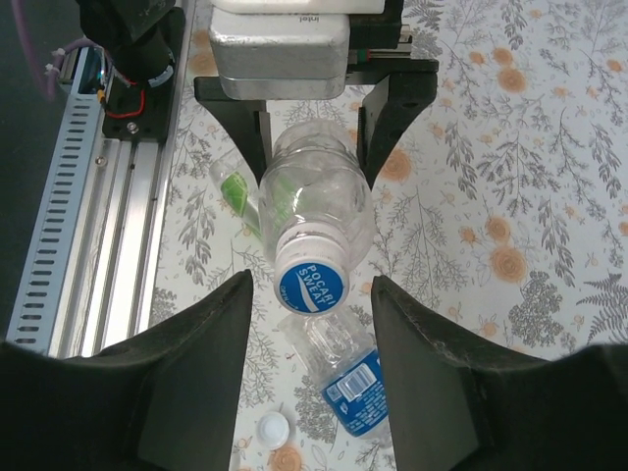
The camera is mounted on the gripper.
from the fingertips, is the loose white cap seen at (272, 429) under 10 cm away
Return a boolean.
false
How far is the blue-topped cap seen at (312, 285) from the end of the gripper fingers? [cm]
around 0.3 cm
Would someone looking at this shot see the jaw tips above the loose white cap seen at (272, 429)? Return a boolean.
true
